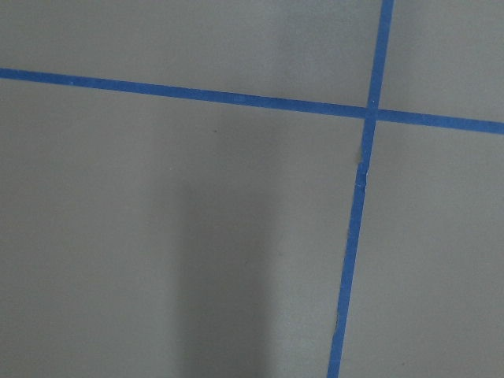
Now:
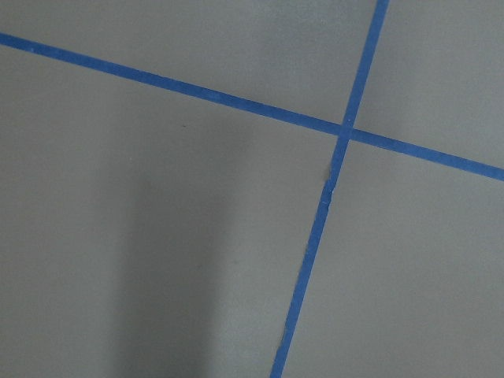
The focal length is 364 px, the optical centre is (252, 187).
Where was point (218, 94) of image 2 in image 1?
[243, 97]
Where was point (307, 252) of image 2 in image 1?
[349, 236]
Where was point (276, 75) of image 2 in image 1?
[295, 69]
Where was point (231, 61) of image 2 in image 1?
[251, 64]
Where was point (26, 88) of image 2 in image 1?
[70, 118]
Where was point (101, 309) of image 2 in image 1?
[160, 313]
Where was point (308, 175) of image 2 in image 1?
[340, 161]
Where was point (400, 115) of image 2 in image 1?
[424, 89]
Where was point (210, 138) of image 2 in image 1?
[241, 139]
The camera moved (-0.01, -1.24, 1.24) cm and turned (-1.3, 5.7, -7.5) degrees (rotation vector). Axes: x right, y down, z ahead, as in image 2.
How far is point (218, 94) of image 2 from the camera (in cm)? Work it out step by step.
Same point in image 1: (243, 97)
Lens distortion: small
Corrected for the turn = (243, 97) rotated by (1.3, -5.7, 7.5) degrees = (219, 85)
Parallax in y = 85 - 94 = -9 px, too small to triangulate
Estimated depth ≈ 32.3 cm
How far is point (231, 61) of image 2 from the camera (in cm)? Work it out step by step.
Same point in image 1: (251, 64)
Lens distortion: small
Corrected for the turn = (251, 64) rotated by (1.3, -5.7, 7.5) degrees = (231, 53)
Parallax in y = 53 - 61 = -8 px, too small to triangulate
Estimated depth ≈ 32.2 cm
